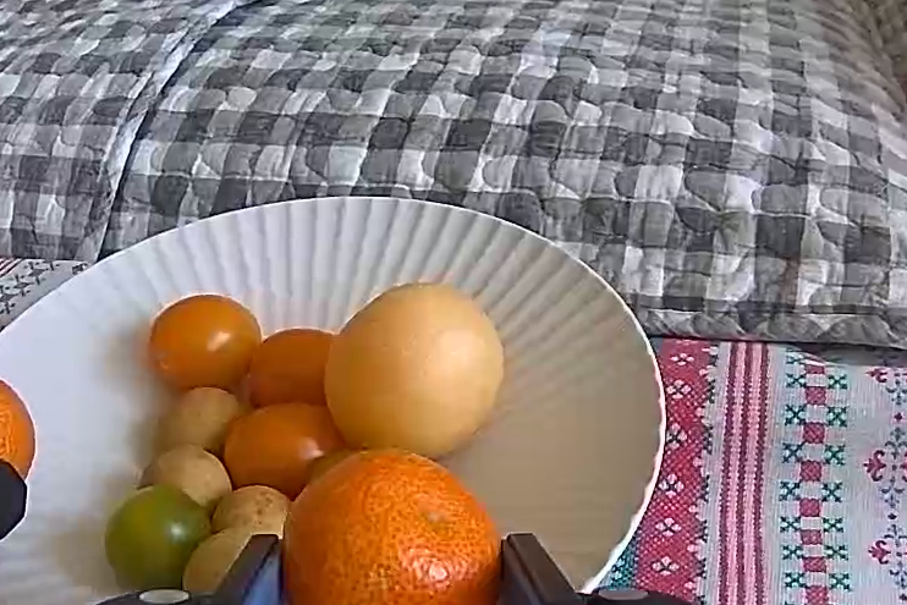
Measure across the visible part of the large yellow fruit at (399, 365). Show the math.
Physical size ≈ 4.6 cm
Opposite edges: (329, 357), (501, 378)
Apparent size = √((501 − 329)² + (378 − 357)²) = 173 px
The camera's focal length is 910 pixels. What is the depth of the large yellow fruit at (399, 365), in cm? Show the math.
Depth = focal length × physical size / apparent size = 910 × 4.6 / 173 = 24.2 cm
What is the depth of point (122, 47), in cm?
42.2
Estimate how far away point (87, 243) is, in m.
0.376
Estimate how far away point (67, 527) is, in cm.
24.2
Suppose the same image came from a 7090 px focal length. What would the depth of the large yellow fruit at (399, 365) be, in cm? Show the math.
Depth = focal length × physical size / apparent size = 7090 × 4.6 / 173 = 188.5 cm
